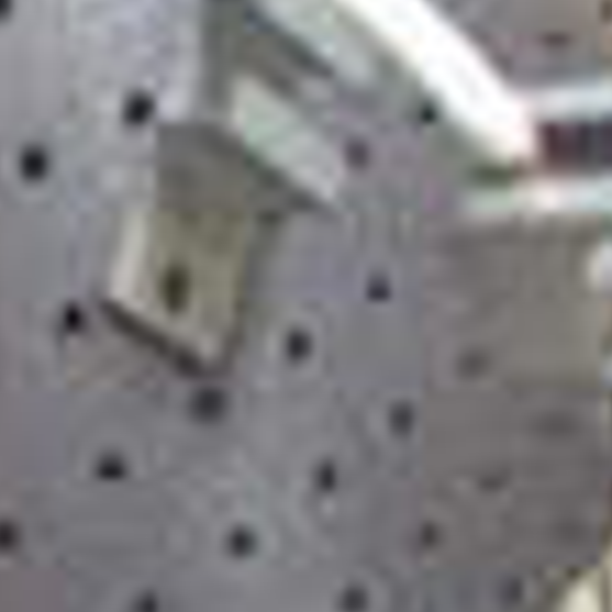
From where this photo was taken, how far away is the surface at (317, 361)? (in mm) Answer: 263 mm
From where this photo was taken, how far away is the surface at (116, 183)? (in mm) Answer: 230 mm
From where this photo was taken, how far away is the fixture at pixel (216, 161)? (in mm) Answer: 235 mm
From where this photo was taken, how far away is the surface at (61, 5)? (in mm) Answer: 221 mm
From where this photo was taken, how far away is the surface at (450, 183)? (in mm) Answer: 284 mm
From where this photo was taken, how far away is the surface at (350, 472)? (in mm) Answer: 270 mm
